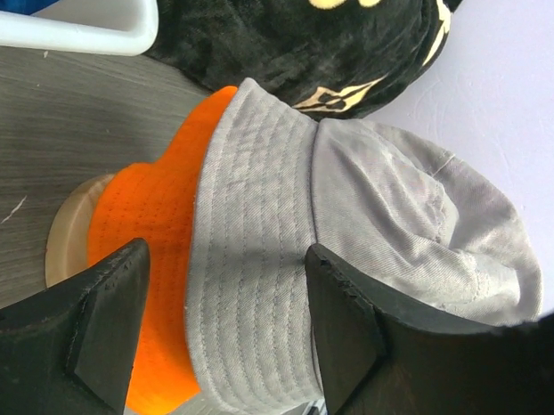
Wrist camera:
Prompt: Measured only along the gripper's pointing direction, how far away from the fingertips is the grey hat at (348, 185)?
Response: Projected onto the approach axis, the distance from the fingertips to the grey hat at (348, 185) comes to 4 centimetres.

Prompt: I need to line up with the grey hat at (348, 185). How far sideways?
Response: Measured sideways from the fingers, the position of the grey hat at (348, 185) is 6 centimetres right.

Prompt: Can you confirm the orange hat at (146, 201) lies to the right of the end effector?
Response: no

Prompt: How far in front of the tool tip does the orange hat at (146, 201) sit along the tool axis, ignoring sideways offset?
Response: The approach-axis offset between the TCP and the orange hat at (146, 201) is 3 centimetres.

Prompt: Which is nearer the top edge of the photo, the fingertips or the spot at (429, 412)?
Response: The fingertips are nearer the top of the photo than the spot at (429, 412).

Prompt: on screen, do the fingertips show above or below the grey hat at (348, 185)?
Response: In the photo, the fingertips are below the grey hat at (348, 185).

